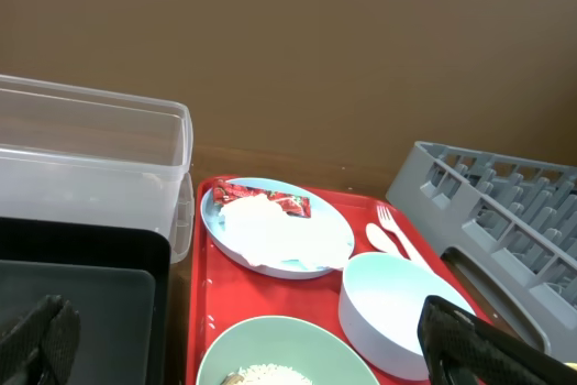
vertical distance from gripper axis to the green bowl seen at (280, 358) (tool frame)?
15.2 centimeters down

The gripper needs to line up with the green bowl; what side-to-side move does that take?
2.3 centimeters to the right

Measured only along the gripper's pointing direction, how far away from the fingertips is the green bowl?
10.7 centimeters

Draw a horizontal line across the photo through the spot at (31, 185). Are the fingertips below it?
yes

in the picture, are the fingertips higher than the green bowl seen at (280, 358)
yes

